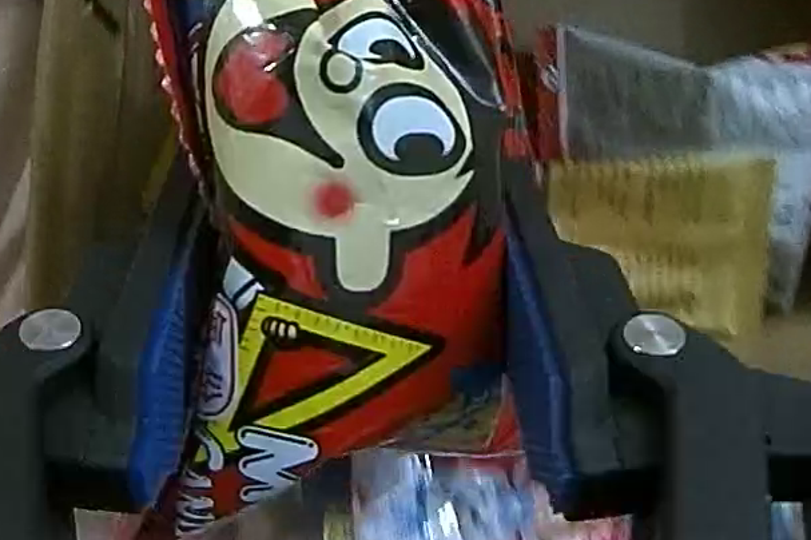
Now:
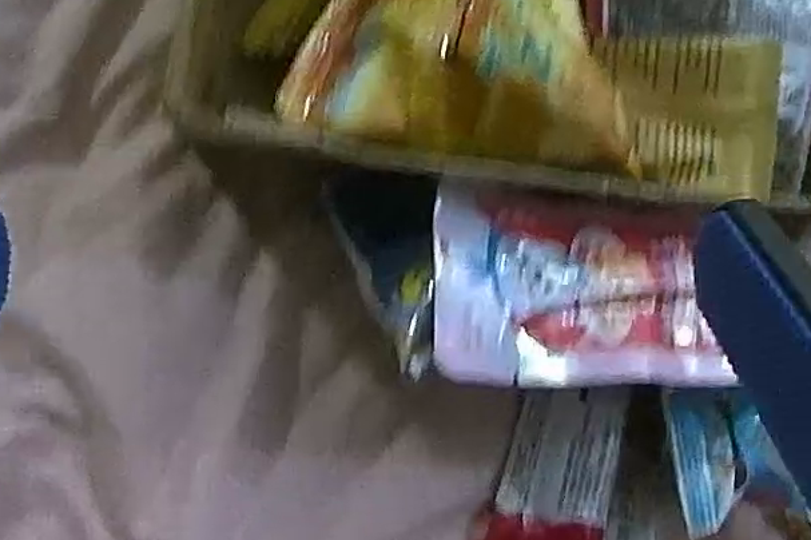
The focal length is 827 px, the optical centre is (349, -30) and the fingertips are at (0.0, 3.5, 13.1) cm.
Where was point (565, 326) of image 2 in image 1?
out of view
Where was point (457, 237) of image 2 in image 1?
[378, 488]
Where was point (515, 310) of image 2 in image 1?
out of view
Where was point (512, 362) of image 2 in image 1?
out of view
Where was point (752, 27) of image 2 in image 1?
[738, 136]
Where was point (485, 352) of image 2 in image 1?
out of view
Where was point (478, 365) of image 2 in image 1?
out of view
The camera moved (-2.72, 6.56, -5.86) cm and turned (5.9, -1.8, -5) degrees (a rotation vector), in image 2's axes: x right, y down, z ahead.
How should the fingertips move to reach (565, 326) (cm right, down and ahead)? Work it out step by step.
In image 1: out of view, so can't triangulate
Depth by eye ~ 19.4 cm
Right of the camera ~ 5.6 cm
Down from the camera ~ 9.2 cm
From the fingertips = (right, down, depth) - fingertips = (5.6, 9.2, 19.4) - (0.0, 3.5, 13.1) = (5.6, 5.7, 6.3) cm
Would the fingertips close on that exact spot? no
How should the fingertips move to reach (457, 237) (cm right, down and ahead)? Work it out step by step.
In image 1: (378, 488)
Lens distortion: too large to triangulate
Depth by eye ~ 20.8 cm
Right of the camera ~ 2.8 cm
Down from the camera ~ 7.0 cm
From the fingertips = (right, down, depth) - fingertips = (2.8, 7.0, 20.8) - (0.0, 3.5, 13.1) = (2.8, 3.5, 7.7) cm
Would the fingertips close on that exact spot? no
